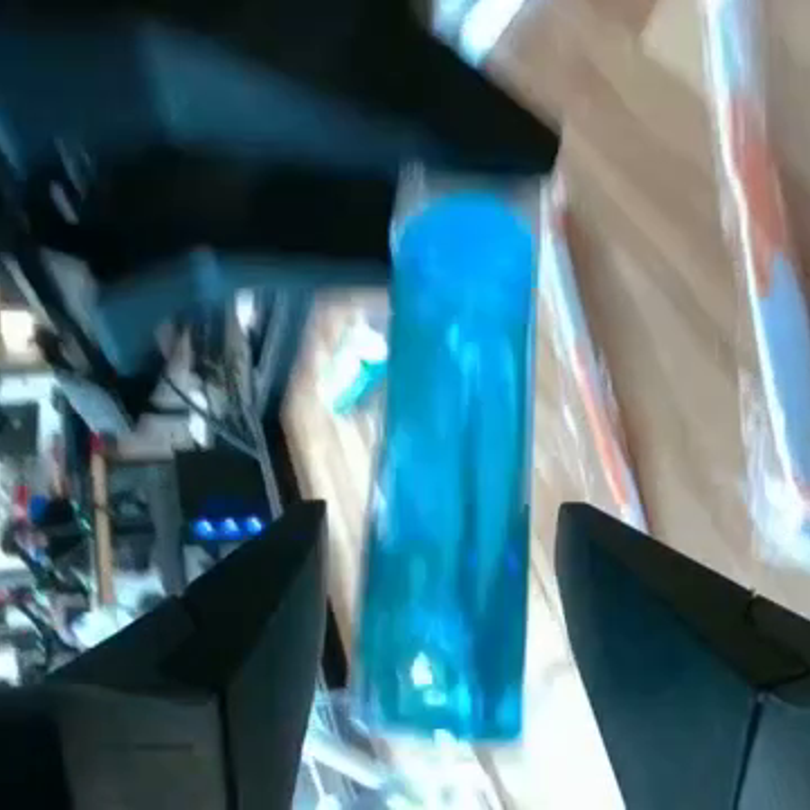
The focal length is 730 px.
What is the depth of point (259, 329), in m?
0.612
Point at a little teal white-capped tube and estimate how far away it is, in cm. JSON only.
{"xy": [444, 588], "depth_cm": 8.4}
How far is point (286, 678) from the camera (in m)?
0.072
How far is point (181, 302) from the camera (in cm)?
13.8
